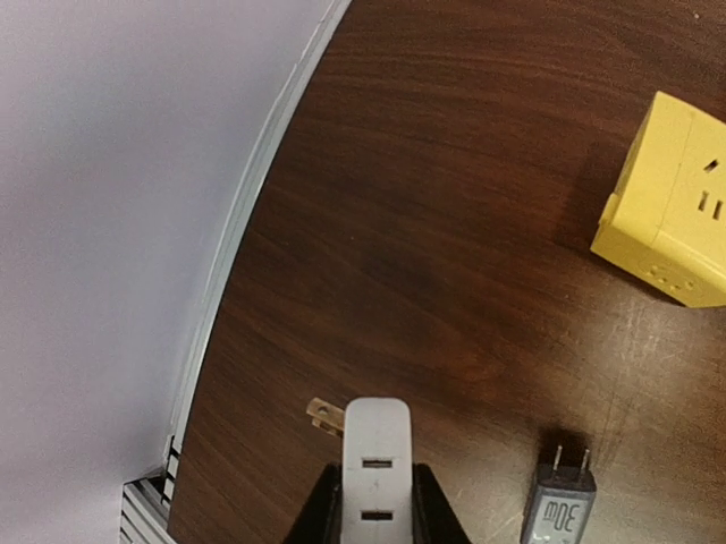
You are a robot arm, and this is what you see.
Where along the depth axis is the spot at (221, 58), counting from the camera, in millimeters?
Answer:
about 226 mm
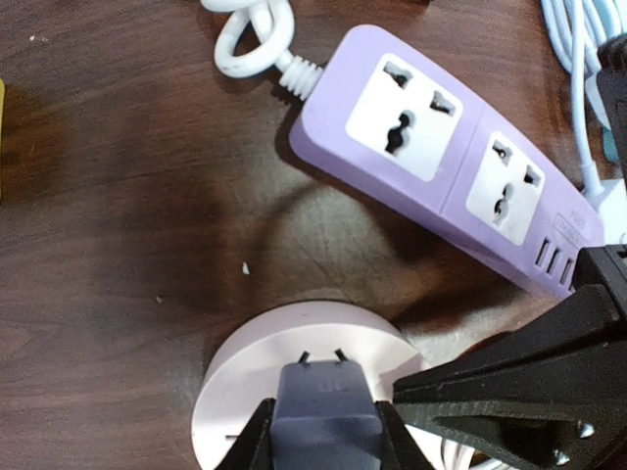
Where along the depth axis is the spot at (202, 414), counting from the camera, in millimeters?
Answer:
about 105 mm
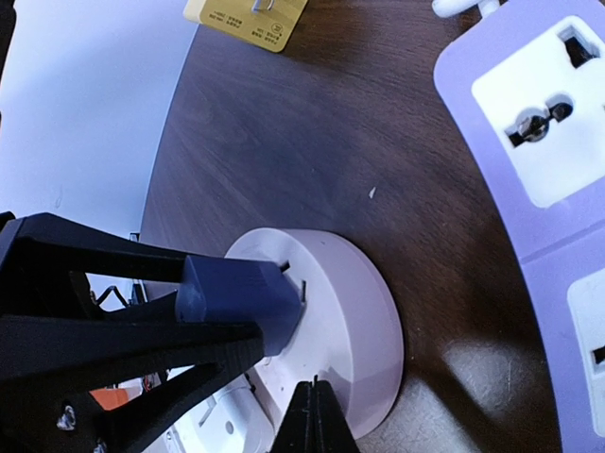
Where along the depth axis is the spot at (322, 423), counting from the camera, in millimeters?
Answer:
about 67 mm
